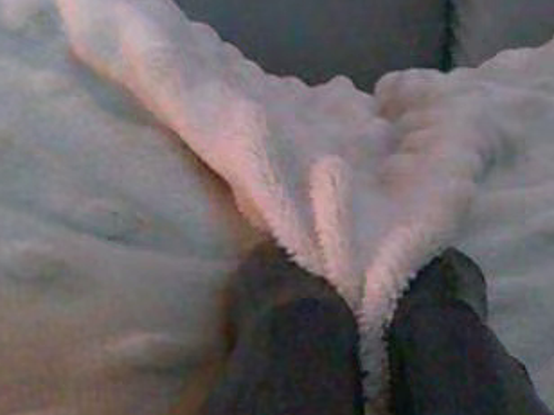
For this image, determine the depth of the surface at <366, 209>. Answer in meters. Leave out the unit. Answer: 0.096
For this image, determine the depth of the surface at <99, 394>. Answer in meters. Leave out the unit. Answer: 0.077
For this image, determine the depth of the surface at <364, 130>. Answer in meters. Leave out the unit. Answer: 0.144
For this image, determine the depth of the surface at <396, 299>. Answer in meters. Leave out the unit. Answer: 0.081
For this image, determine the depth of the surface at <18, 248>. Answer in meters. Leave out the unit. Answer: 0.087
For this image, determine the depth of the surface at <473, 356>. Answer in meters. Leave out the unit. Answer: 0.068
